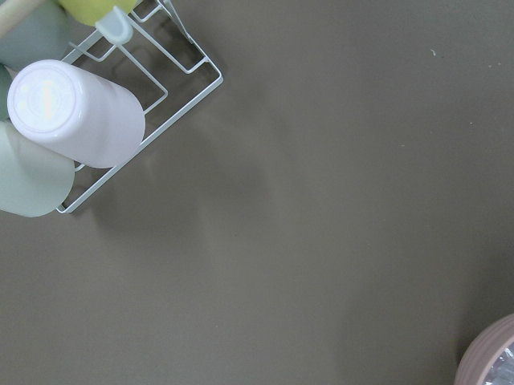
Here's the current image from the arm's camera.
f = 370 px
the cup at (67, 108), width
Measure in centimeters. A rough figure will do.
=> 6
What is the depth value of the cup at (67, 108)? Measure in centimeters. A rough figure will do.
=> 24
